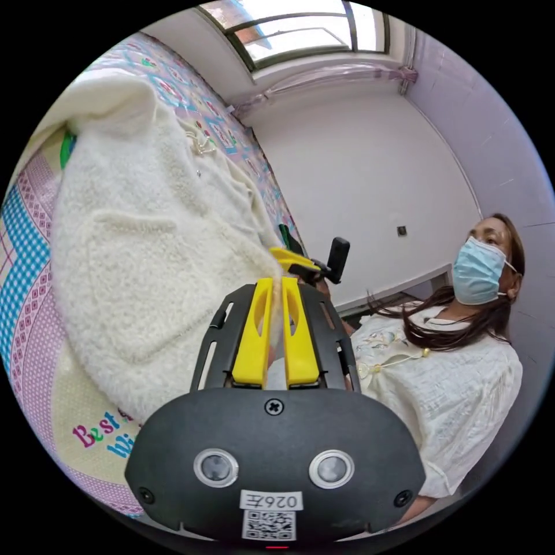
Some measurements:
I need the actual distance from the point at (358, 243) to the point at (312, 202), not the on-screen one.
Answer:
55 centimeters.
What is the direct line distance between the point at (287, 154) and the point at (320, 342)?
Answer:
178 centimeters.
If you measured straight from the point at (233, 382) to the point at (394, 229) with a ruler, what would you get?
Answer:
163 centimeters.
What's the difference between how far the point at (358, 243) is and how far the point at (320, 342) is from the camera?
Answer:
125 centimeters.
How far away from the viewer does the point at (312, 202) sit?
Answer:
135 centimeters.
Which sits in front relative to the camera, the point at (287, 154) or the point at (233, 382)?
Answer:
The point at (233, 382).
